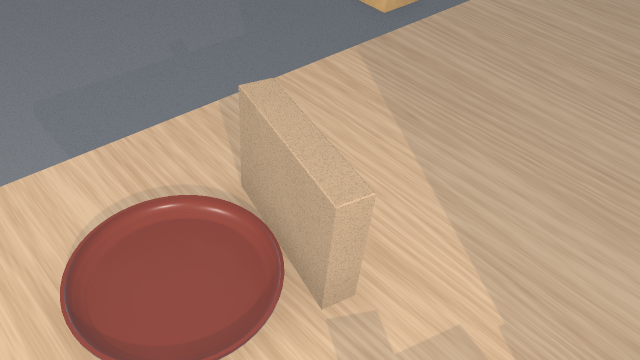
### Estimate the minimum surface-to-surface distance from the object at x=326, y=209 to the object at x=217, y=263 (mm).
around 6 mm

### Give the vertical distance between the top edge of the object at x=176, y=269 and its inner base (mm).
around 12 mm

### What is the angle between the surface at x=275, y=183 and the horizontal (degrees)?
around 90°

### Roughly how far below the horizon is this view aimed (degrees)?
around 42°

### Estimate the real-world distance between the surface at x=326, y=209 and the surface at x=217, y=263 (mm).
around 110 mm

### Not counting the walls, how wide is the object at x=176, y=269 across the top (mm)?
around 135 mm

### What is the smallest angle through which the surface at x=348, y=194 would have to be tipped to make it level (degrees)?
around 0°

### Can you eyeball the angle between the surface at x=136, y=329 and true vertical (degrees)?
around 90°

